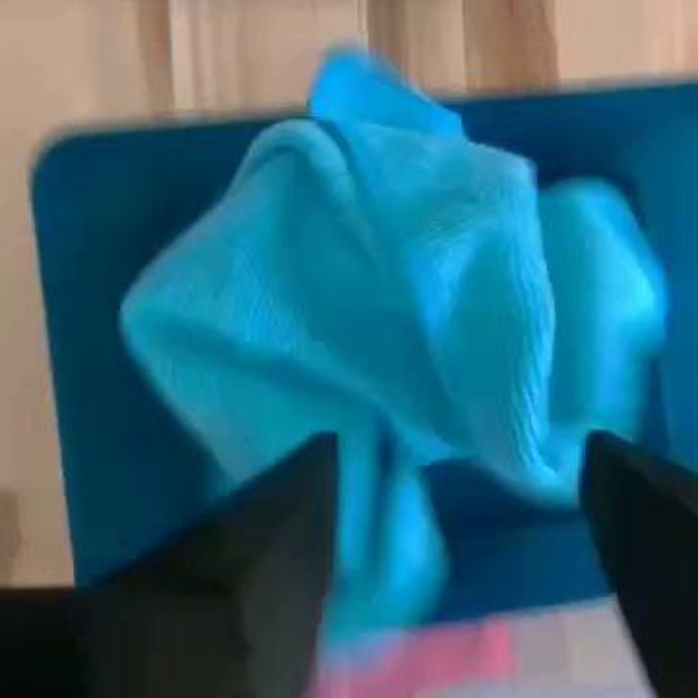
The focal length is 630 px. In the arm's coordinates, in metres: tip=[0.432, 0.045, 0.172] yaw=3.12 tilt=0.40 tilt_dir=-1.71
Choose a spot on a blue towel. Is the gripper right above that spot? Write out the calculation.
Blue towel: at (375, 299)
Spot straight below the gripper: (443, 432)
Error right in the image: about -0.017 m
Error up in the image: about 0.033 m
Image right, in the arm's axes = (cos(yaw), sin(yaw)) = (cos(3.12), sin(3.12)) = (-1.000, 0.022)
Image up, in the arm's axes = (-sin(yaw), cos(yaw)) = (-0.022, -1.000)
Move = error right * image right + error up * image up = -0.017 * (-1.000, 0.022) + 0.033 * (-0.022, -1.000) = (0.016, -0.033) m
New position = tip + move = (0.432, 0.045) + (0.016, -0.033) = (0.448, 0.012) m
Length of the move = sqrt(0.016^2 + (-0.033)^2) = 0.037 m
Lined up (within 0.02 m)? 0.037 >= 0.02, so no
